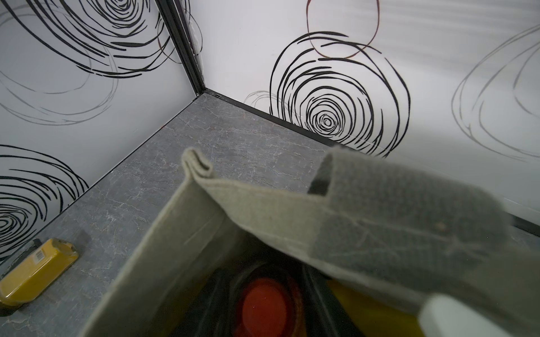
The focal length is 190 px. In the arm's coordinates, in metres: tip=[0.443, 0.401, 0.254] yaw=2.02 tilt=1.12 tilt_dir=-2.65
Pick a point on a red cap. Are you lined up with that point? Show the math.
Red cap: at (265, 303)
Going straight down, the gripper lands at: (280, 306)
Error right in the image ≈ 0.000 m
Error up in the image ≈ -0.011 m
Image right, in the arm's axes = (cos(yaw), sin(yaw)) = (cos(2.02), sin(2.02)) = (-0.434, 0.901)
Image up, in the arm's axes = (-sin(yaw), cos(yaw)) = (-0.901, -0.434)
Move = error right * image right + error up * image up = 0.000 * (-0.434, 0.901) + (-0.011) * (-0.901, -0.434) = (0.010, 0.005) m
Target = tip + move = (0.443, 0.401) + (0.010, 0.005) = (0.453, 0.406) m
Length of the move = sqrt(0.010^2 + 0.005^2) = 0.011 m
Lined up (within 0.02 m)? 0.011 < 0.02, so yes
